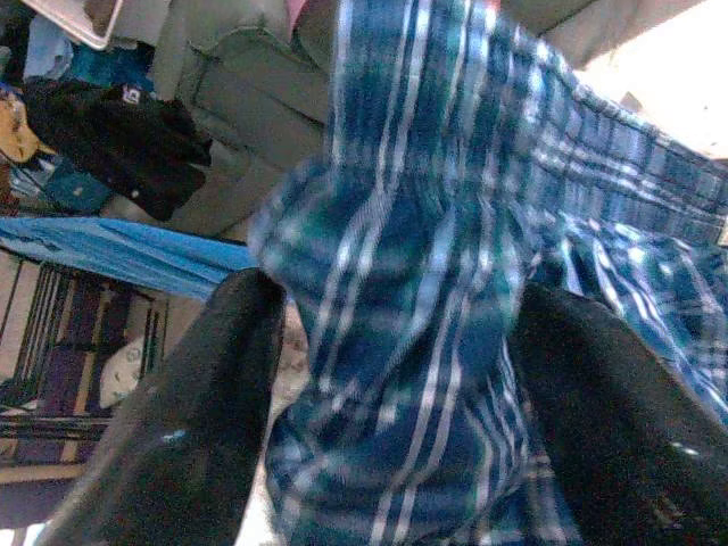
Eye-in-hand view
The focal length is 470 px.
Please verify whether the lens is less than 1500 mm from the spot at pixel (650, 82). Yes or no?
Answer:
Yes.
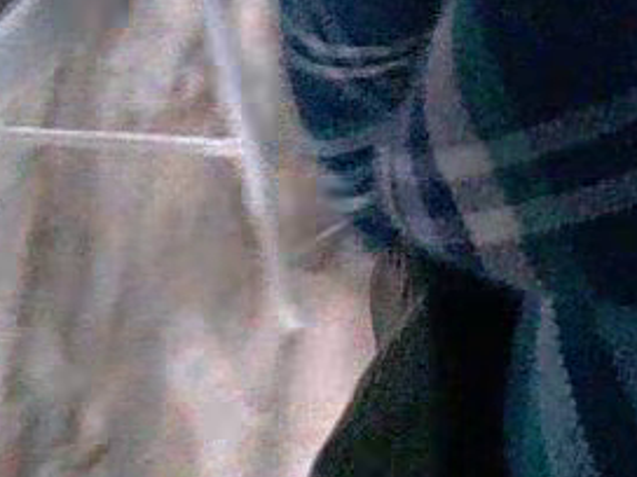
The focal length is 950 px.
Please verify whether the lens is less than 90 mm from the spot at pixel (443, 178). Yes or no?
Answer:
Yes.
